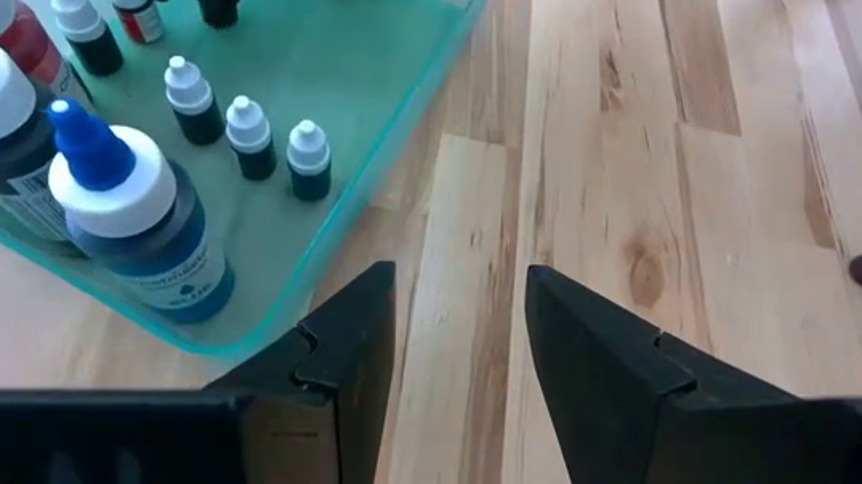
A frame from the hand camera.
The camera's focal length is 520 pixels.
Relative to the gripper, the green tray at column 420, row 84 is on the left.
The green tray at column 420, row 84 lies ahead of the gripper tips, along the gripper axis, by 19.1 cm.
